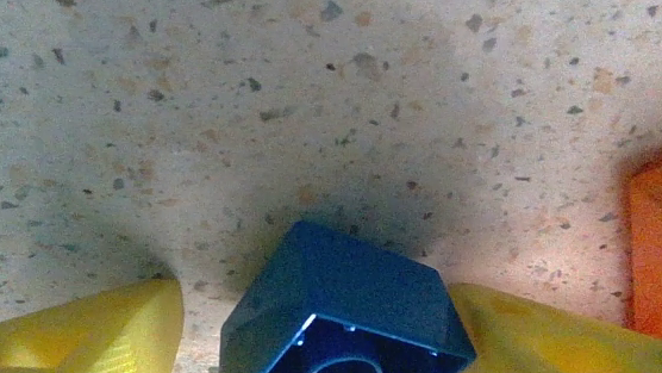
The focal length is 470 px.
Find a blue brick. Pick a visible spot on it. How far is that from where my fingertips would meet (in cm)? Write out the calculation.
Where the fingertips would meet: at (308, 305), depth ≈ 9.3 cm
Blue brick: at (338, 333), depth ≈ 7.7 cm
Forward = object depth - fingertip depth = 7.7 - 9.3 = -1.6 cm
Right of the fingertips ≈ 0.5 cm
Down from the fingertips ≈ -0.1 cm
Straight-line distance = sqrt(forward^2 + right^2 + down^2) = sqrt((-1.6)^2 + 0.5^2 + (-0.1)^2) = 1.7 cm
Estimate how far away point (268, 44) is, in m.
0.067
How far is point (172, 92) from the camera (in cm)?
6.9
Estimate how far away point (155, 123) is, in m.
0.071
